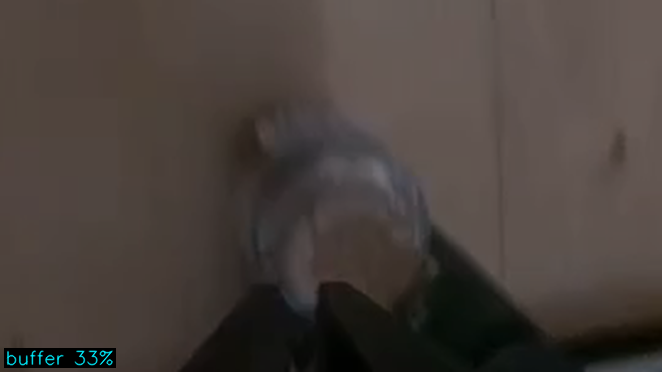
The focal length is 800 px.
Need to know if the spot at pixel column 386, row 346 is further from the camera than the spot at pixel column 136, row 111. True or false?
False
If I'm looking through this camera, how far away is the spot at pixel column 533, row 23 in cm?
Approx. 22.2 cm
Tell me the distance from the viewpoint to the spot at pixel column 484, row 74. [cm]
Approx. 22.3 cm
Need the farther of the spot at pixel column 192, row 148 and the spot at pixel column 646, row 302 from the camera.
The spot at pixel column 646, row 302
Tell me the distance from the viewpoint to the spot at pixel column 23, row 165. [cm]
Approx. 20.0 cm
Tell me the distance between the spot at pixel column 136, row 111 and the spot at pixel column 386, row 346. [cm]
Approx. 13.5 cm
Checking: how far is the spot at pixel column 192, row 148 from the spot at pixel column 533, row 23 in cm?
Approx. 9.8 cm
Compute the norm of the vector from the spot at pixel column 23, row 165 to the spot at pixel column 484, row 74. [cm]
Approx. 12.6 cm
